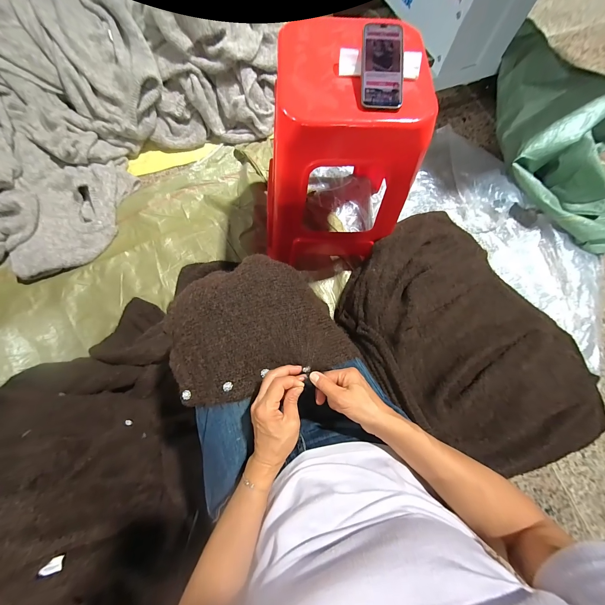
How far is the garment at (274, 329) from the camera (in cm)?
44.0
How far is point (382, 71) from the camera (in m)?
0.46
